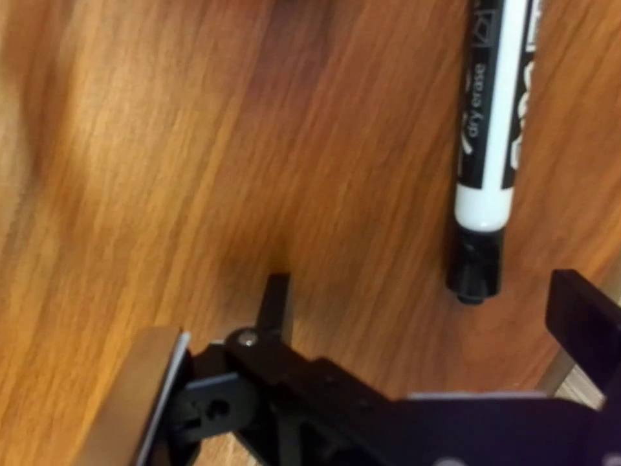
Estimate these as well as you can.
1. Is the marker near (x=495, y=116) more remote from the camera than the spot at (x=619, y=181)?
no
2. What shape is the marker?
A long, thin cylinder
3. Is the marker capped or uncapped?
The marker is capped.
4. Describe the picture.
A black and white dry erase marker lies on a wood-grain surface, with dark gripper parts at the bottom of the view.
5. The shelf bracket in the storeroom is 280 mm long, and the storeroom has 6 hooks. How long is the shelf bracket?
280 mm
6. distance from camera to the spot at (x=513, y=435)?
~3.3 inches
